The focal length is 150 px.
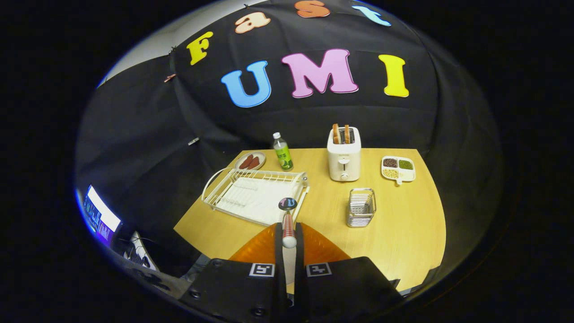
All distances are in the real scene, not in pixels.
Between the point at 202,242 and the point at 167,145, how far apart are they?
883mm

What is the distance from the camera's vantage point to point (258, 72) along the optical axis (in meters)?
0.64

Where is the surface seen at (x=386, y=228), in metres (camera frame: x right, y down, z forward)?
(0.280, 0.203, 0.326)

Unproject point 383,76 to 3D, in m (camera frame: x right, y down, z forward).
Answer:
(0.469, -0.527, 0.485)

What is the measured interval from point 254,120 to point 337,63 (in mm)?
632

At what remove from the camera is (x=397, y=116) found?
1.984 feet

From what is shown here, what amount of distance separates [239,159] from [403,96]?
41.56 inches

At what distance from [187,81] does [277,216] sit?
4.174 feet

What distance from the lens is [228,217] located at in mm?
521

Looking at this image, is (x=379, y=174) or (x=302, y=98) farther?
(x=302, y=98)

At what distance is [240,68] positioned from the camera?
2.100 ft

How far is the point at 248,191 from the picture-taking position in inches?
24.30

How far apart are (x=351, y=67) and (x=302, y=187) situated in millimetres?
700

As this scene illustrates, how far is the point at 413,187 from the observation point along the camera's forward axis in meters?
0.40

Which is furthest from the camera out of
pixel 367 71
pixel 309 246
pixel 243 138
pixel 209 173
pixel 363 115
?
pixel 209 173

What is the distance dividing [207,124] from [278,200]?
0.94m

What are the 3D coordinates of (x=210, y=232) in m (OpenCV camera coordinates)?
(-0.321, 0.296, 0.467)

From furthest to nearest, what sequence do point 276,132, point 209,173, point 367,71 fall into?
point 209,173 > point 276,132 > point 367,71

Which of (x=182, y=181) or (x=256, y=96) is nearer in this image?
(x=256, y=96)

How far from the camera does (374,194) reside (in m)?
0.36

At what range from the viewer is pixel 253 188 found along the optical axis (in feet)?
2.06

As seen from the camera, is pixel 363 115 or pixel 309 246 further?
pixel 363 115

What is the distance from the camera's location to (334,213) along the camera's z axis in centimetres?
43.3
